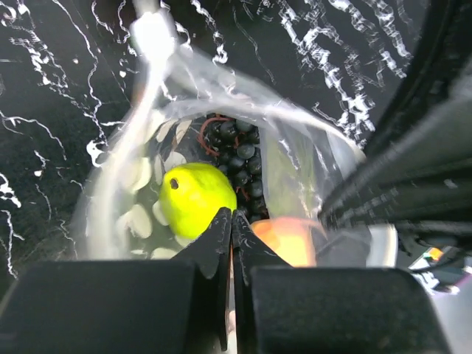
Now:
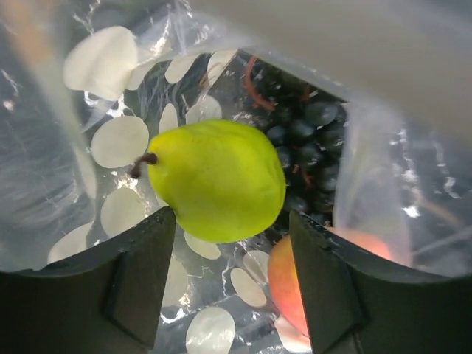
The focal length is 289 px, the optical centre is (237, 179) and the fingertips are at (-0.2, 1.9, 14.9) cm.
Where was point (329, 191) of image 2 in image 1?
[258, 197]
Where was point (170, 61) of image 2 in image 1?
[162, 127]
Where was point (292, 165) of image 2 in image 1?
[234, 187]
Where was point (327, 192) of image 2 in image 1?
[257, 198]
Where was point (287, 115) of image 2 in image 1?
[227, 157]
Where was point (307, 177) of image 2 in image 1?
[245, 193]
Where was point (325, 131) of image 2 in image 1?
[249, 162]
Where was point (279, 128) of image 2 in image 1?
[223, 166]
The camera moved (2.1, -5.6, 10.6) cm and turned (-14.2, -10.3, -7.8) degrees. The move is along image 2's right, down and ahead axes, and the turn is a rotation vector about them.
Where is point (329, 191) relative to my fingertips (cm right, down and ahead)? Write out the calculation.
Same point in image 1: (258, 197)
Lens distortion: small
Corrected for the turn = (258, 197) rotated by (14.2, 10.3, 7.8) degrees = (315, 131)
Disparity in y = 131 - 191 = -60 px
Pixels from centre = 131 - 179 = -48 px
Depth = (focal length · move down - pixels from centre · move ahead) / disparity = (289 · (-5.6) - (-48) · 10.6) / (-60) = (-1618.4 - (-508.8)) / (-60) = -1109.6 / (-60) = 18.5 cm
Right of the camera = (x - centre x) · depth / focal length = (329 - 237) · 18.5 / 289 = 5.9 cm
Down from the camera = (y - centre y) · depth / focal length = (191 - 179) · 18.5 / 289 = 0.8 cm
Offset = (right, down, depth) - fingertips = (5.9, 0.8, 18.5) - (-0.2, 1.9, 14.9) = (6.1, -1.1, 3.6) cm
Between the fingers? no
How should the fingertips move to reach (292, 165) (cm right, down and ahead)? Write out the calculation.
Same point in image 1: (234, 187)
Lens distortion: small
Corrected for the turn = (234, 187) rotated by (14.2, 10.3, 7.8) degrees = (291, 117)
Disparity in y = 117 - 165 = -48 px
Pixels from centre = 117 - 179 = -62 px
Depth = (focal length · move down - pixels from centre · move ahead) / disparity = (289 · (-5.6) - (-62) · 10.6) / (-48) = (-1618.4 - (-657.2)) / (-48) = -961.2 / (-48) = 20.0 cm
Right of the camera = (x - centre x) · depth / focal length = (292 - 237) · 20.0 / 289 = 3.8 cm
Down from the camera = (y - centre y) · depth / focal length = (165 - 179) · 20.0 / 289 = -1.0 cm
Offset = (right, down, depth) - fingertips = (3.8, -1.0, 20.0) - (-0.2, 1.9, 14.9) = (4.0, -2.9, 5.1) cm
Between the fingers? no
